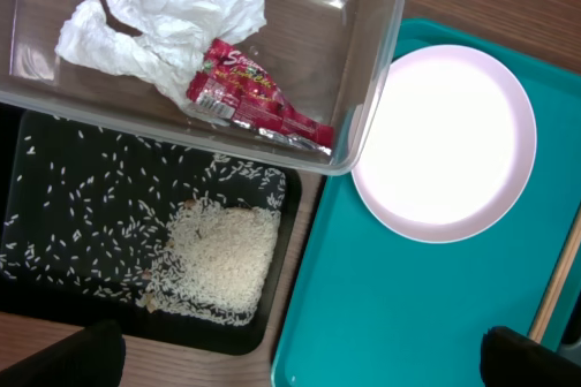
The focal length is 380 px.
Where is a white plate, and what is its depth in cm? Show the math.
Location: (443, 172)
Edges: (417, 239), (485, 53)
Apparent size = √((485 - 417)² + (239 - 53)²) = 198 px
Actual size ≈ 18.6 cm
Distance from the camera = focal length · actual size / apparent size = 380 · 18.6 / 198 = 35.7 cm
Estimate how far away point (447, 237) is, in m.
0.378
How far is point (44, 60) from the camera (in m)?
0.320
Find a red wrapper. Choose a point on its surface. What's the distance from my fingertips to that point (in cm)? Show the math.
Where the fingertips would meet: pixel (300, 341), depth ≈ 9.5 cm
Red wrapper: pixel (235, 92), depth ≈ 32.4 cm
Forward = object depth - fingertip depth = 32.4 - 9.5 = 22.9 cm
Right of the fingertips ≈ -5.9 cm
Down from the fingertips ≈ -13.4 cm
Straight-line distance = √(forward² + right² + down²) = √(22.9² + (-5.9)² + (-13.4)²) = 27.2 cm
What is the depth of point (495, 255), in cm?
40.1
